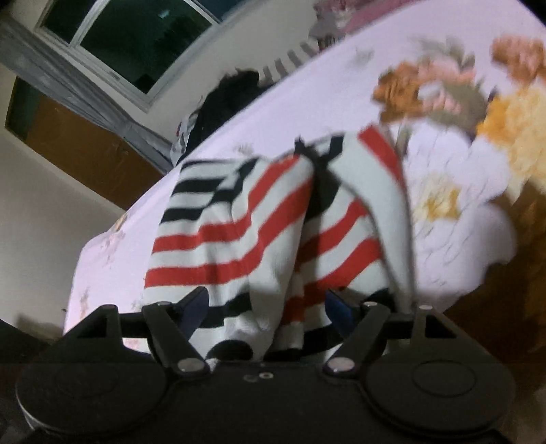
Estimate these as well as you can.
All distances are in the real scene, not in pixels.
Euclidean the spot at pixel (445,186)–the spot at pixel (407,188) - 3.0 centimeters
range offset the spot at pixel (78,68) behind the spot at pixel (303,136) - 98.1 centimeters
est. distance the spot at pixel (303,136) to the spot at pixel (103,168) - 241.2 centimeters
